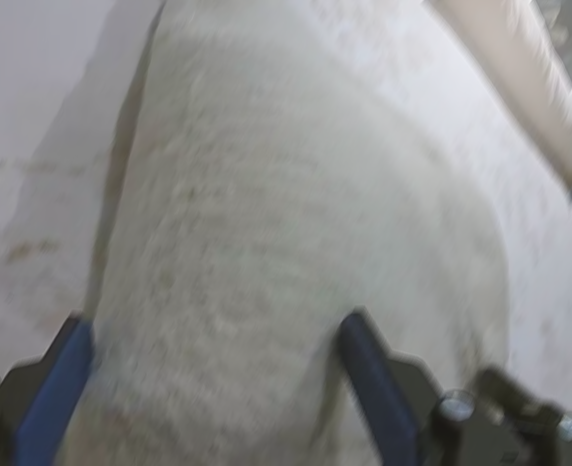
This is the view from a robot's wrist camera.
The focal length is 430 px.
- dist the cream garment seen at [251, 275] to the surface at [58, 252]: 7 centimeters
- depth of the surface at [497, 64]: 75 centimeters
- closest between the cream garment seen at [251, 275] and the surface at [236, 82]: The cream garment seen at [251, 275]
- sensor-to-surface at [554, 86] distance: 80 centimeters
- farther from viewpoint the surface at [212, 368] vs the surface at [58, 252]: The surface at [58, 252]
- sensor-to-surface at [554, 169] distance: 104 centimeters
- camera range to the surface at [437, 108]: 44 centimeters
